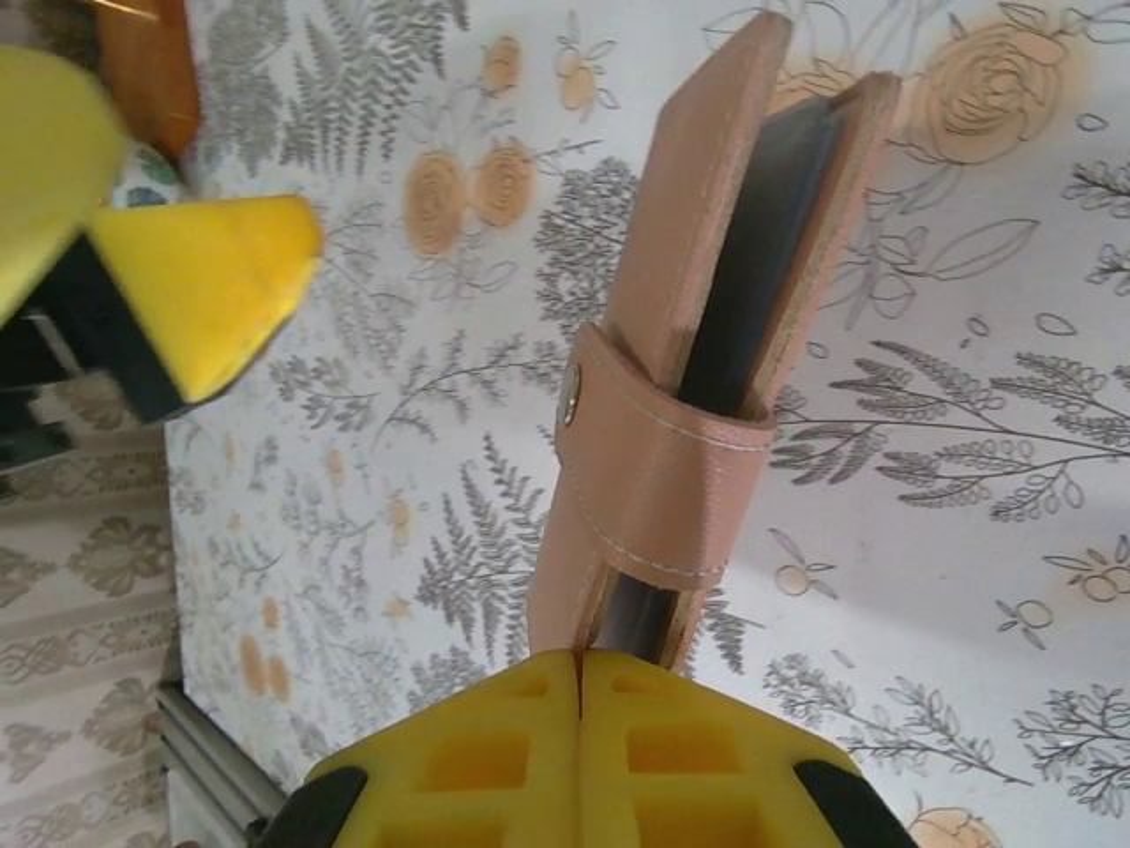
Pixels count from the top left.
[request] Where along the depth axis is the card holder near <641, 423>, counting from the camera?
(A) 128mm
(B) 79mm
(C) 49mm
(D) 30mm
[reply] B
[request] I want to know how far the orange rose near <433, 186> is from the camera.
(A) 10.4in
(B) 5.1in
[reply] A
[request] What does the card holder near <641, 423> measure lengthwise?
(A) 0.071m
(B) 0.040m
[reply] A
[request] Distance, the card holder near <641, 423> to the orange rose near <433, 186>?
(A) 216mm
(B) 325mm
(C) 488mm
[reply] A
